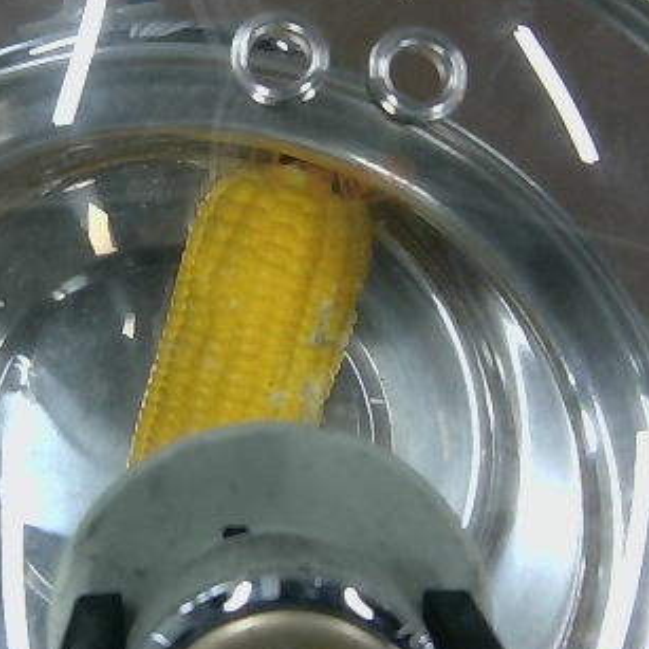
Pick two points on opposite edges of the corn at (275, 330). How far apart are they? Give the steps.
Actual size ≈ 5.1 cm
Edge pixels: (169, 300), (346, 350)
Size in the image = sqrt((346 - 169)^2 + (350 - 300)^2) = 184 px
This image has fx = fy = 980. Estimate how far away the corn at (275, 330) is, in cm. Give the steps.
Distance = focal length * actual size / size in the image = 980 * 5.1 / 184 = 27.2 cm
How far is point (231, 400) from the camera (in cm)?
26.2
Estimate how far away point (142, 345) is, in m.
0.28
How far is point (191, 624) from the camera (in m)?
0.12
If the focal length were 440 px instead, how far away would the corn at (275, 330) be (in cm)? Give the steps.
Distance = focal length * actual size / size in the image = 440 * 5.1 / 184 = 12.2 cm
